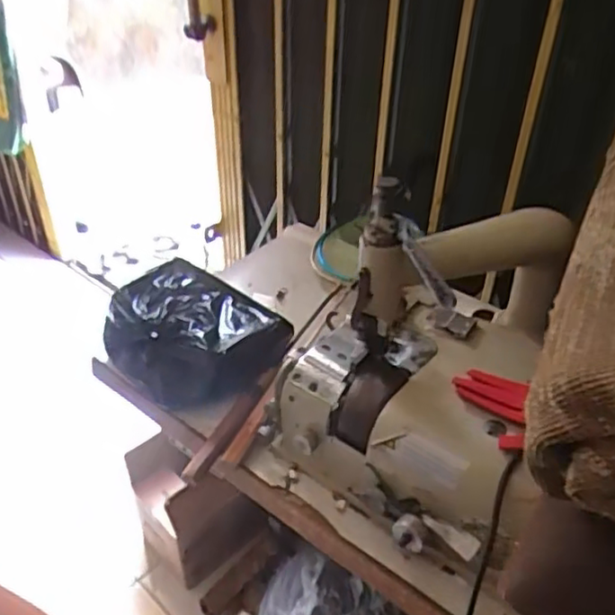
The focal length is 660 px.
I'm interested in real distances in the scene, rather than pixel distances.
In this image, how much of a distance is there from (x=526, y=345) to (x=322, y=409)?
246mm

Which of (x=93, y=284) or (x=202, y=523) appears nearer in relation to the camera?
(x=202, y=523)

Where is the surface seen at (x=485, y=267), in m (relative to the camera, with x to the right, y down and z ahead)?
(0.196, -0.044, 0.723)

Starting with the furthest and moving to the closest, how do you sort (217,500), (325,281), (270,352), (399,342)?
1. (217,500)
2. (325,281)
3. (270,352)
4. (399,342)

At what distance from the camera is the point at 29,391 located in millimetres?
2186

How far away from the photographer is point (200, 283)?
0.979m

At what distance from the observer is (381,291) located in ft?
2.263

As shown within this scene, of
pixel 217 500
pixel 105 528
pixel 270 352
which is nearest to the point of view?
pixel 270 352

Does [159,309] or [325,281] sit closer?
[159,309]

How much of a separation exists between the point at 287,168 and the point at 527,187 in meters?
0.449

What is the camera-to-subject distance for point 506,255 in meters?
0.720

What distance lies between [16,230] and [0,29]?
32.78 inches

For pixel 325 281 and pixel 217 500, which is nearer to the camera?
pixel 325 281

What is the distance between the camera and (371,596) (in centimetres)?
109.3

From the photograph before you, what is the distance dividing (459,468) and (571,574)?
0.616ft

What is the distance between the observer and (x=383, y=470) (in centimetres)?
71.7

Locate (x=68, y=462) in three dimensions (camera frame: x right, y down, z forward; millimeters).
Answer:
(-770, 500, 2124)

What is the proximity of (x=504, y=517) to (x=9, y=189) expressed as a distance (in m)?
2.032

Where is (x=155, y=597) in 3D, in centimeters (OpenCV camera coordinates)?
(-33.7, 64.5, 146.4)

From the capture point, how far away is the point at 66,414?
217.8cm

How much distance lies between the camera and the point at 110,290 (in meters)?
2.162

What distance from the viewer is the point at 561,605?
499 mm

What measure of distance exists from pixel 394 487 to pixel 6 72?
4.960 feet
